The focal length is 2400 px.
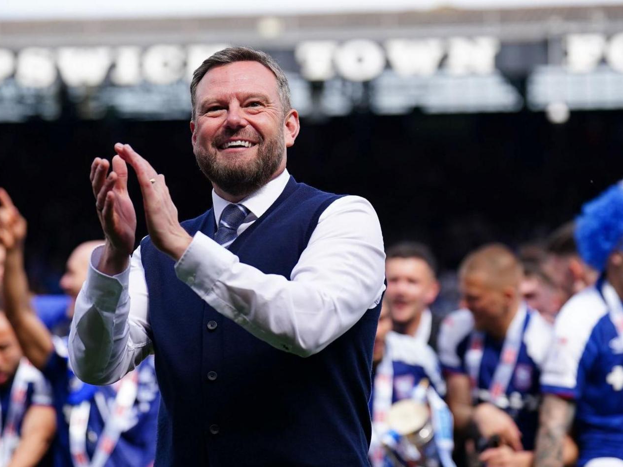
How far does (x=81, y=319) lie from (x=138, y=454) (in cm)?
666

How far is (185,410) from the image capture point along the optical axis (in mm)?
5898

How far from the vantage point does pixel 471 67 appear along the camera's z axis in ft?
79.8

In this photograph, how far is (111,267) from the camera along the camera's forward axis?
5.68 m

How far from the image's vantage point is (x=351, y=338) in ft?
19.3

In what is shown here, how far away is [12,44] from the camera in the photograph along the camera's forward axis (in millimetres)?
24754

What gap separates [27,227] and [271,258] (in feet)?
97.3

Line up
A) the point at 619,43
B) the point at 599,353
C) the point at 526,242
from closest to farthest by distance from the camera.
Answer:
the point at 599,353 < the point at 619,43 < the point at 526,242

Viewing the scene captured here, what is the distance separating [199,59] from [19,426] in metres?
11.4

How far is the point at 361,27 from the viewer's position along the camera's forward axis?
2476cm

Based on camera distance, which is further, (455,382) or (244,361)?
(455,382)

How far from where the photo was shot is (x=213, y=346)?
5.82 m

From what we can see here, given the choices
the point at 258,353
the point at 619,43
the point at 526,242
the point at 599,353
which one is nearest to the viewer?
the point at 258,353

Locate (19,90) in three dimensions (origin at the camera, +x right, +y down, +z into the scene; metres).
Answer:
(-3.22, -1.58, 26.39)

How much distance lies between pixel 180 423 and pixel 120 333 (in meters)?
0.27

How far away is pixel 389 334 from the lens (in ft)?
44.4

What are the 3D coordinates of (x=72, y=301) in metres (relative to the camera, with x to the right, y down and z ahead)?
(-1.37, 0.39, 13.69)

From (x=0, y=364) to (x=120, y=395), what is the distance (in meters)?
1.12

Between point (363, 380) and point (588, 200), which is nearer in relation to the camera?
point (363, 380)

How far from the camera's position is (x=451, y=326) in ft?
45.7

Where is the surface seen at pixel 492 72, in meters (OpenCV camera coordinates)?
(1.85, -1.64, 24.61)

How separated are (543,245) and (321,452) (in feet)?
66.8
